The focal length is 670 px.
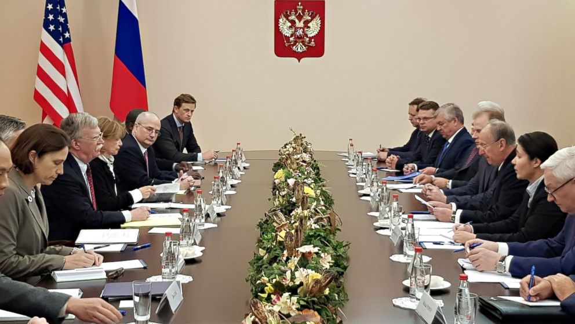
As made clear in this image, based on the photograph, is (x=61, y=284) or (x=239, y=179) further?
(x=239, y=179)

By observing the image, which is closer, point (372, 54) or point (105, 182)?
point (105, 182)

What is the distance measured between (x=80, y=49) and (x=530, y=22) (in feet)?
20.2

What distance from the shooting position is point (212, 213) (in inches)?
160

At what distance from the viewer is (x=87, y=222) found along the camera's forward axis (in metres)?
3.84

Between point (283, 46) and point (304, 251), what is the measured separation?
729 centimetres

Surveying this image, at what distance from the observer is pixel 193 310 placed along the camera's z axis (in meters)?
2.37

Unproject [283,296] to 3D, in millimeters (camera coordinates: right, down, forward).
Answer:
(-10, 361, 1788)

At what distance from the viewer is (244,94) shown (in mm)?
9336

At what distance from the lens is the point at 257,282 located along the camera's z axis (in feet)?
7.36

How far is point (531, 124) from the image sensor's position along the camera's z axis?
935 cm

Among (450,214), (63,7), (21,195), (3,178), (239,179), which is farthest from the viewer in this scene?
(63,7)

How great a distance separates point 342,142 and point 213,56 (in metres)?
2.17

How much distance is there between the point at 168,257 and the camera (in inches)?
107

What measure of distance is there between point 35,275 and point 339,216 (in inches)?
76.6

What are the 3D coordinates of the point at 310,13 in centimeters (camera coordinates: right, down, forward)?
(33, -206, 923)

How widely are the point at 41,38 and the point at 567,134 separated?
23.3 ft

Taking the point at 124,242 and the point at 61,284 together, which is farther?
the point at 124,242

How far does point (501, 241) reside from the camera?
11.8 feet

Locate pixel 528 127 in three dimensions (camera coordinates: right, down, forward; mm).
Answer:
(3386, -480, 9352)

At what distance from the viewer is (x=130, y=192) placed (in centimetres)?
456

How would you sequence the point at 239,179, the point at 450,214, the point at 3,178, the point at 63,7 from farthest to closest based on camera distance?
the point at 63,7, the point at 239,179, the point at 450,214, the point at 3,178

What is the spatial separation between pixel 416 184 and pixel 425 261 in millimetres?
2624
